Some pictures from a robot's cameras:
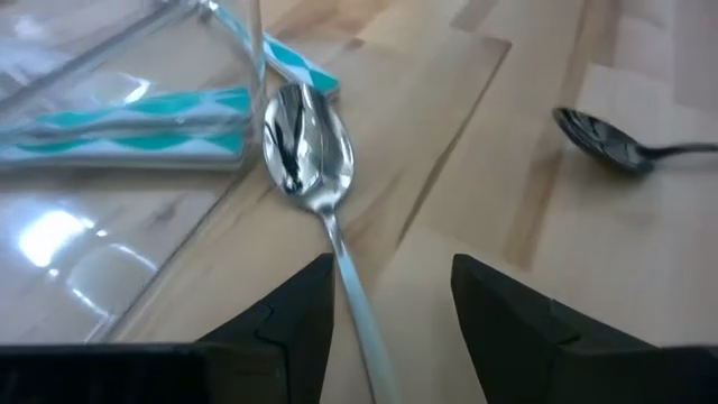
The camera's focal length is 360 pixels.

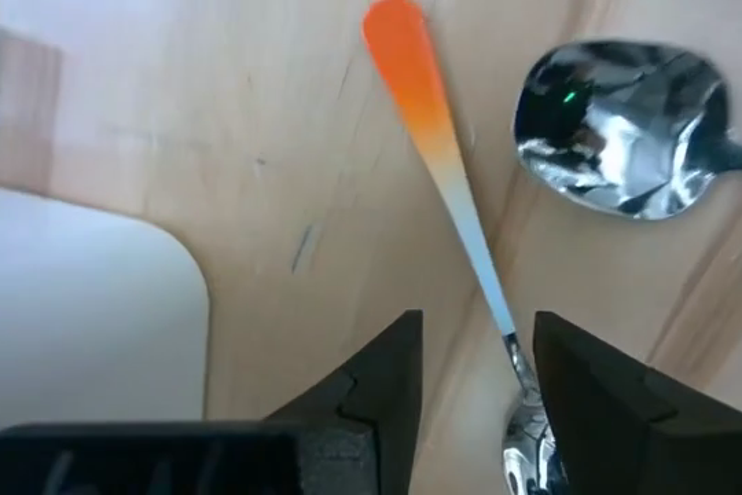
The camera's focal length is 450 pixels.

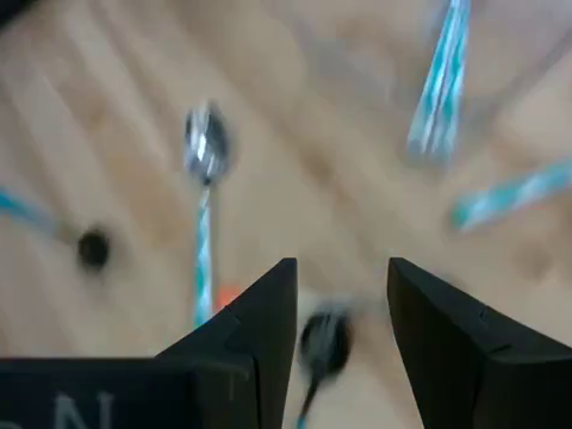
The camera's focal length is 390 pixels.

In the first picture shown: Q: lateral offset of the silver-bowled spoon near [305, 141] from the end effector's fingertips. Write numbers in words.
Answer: Left by three centimetres
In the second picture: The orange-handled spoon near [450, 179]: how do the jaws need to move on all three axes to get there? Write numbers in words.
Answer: Left by one centimetre, up by three centimetres, forward by three centimetres
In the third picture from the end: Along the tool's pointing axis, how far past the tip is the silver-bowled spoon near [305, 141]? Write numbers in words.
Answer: Five centimetres
